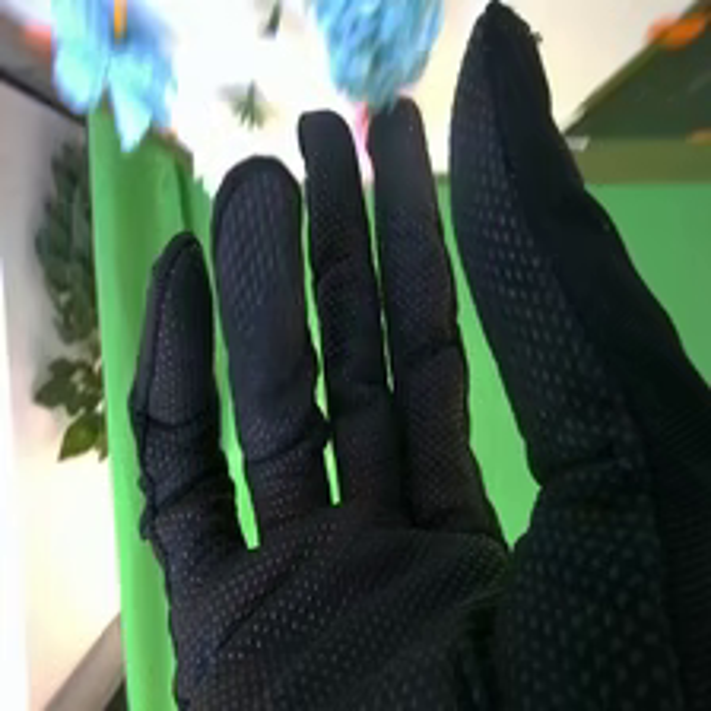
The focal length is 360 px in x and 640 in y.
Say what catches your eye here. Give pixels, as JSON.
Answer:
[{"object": "paler blue bloom", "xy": [115, 65]}, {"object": "ruffled blue bloom", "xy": [379, 39]}]

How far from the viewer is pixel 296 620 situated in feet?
0.264
